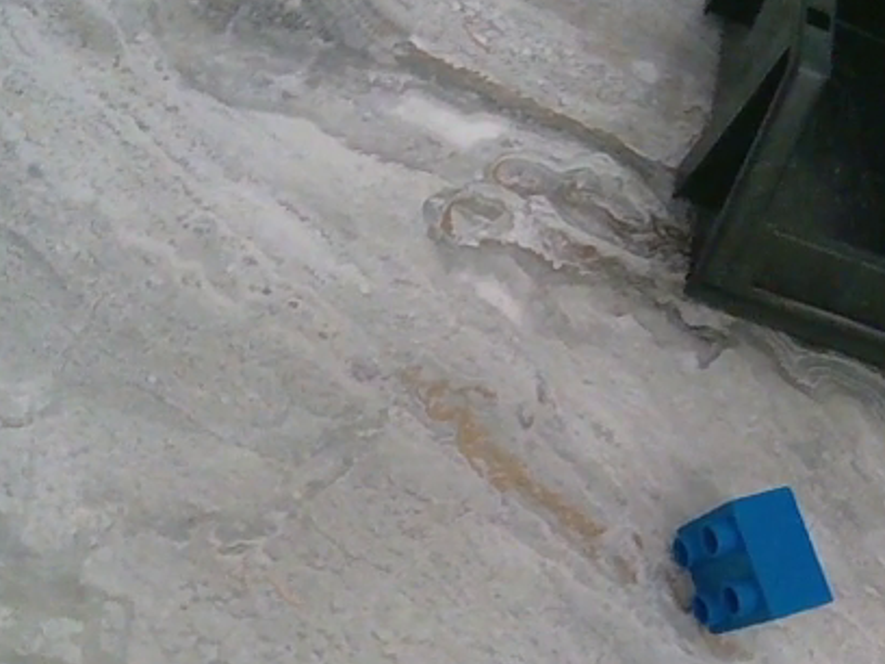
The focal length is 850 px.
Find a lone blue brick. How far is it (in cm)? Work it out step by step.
Pixel: (749, 560)
Edge pixels: (693, 584), (811, 540)
Size in pixels = sqrt((811 - 693)**2 + (584 - 540)**2) = 126 px
Real size ~ 3.5 cm
Depth = focal length * real size / size in pixels = 850 * 3.5 / 126 = 23.6 cm
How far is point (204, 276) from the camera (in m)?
0.23
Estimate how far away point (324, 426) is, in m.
0.23
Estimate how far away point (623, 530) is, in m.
0.24
